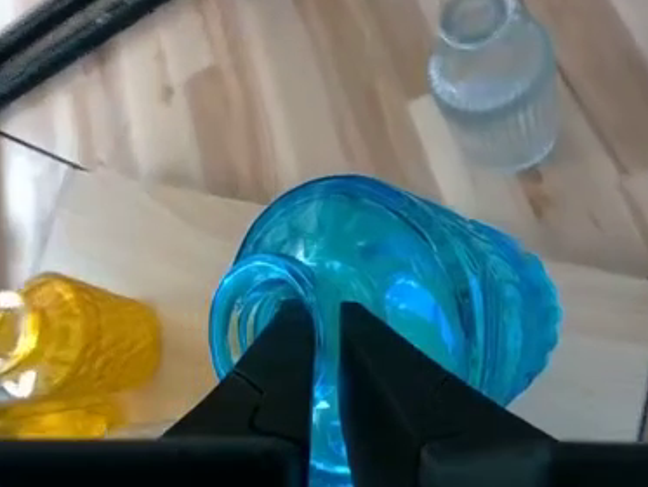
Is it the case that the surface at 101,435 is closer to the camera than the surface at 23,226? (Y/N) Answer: Y
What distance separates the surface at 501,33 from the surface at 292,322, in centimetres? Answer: 19.3 centimetres
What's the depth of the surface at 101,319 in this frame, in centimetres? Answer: 30.8 centimetres
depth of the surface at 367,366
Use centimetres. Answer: 7.9 centimetres
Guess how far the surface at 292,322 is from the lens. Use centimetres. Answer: 9.4 centimetres
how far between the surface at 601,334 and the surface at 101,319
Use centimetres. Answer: 25.5 centimetres
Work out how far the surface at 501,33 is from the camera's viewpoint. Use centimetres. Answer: 23.8 centimetres
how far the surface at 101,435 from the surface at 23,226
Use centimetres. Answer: 24.6 centimetres
